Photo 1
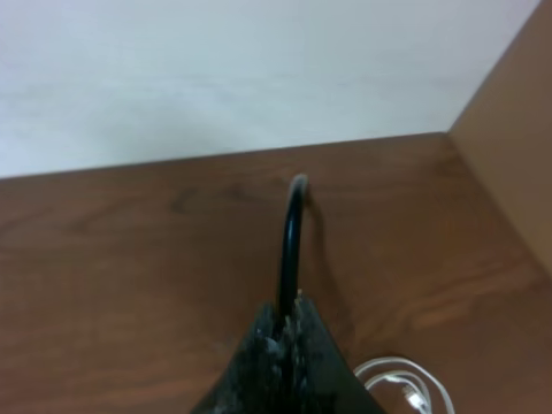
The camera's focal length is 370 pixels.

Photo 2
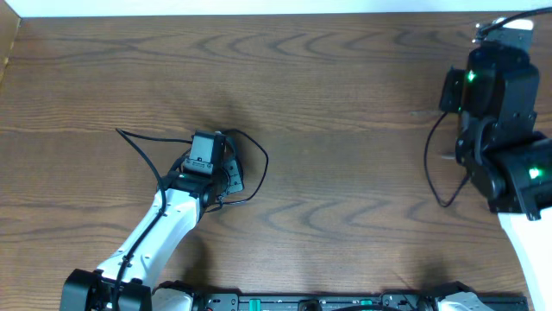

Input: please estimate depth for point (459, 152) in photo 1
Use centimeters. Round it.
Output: 74cm.
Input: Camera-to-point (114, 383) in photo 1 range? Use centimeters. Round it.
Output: 42cm.
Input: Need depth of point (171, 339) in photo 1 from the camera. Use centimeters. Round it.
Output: 45cm.
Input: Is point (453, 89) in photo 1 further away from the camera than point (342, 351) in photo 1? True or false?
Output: True.
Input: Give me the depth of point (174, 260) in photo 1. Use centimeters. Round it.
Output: 51cm.
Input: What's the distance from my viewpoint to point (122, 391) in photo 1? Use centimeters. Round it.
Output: 41cm.
